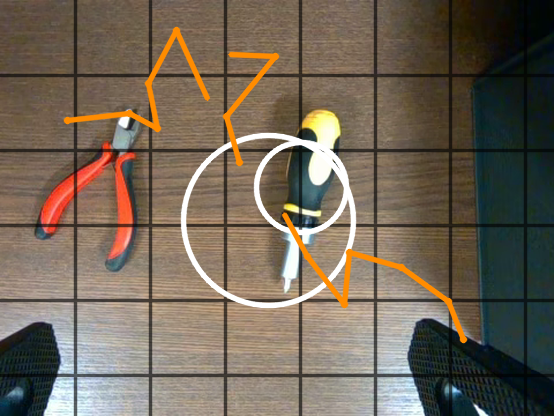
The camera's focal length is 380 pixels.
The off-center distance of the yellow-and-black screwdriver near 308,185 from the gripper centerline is 46 millimetres to the right.
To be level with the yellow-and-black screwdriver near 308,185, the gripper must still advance 144 millimetres.
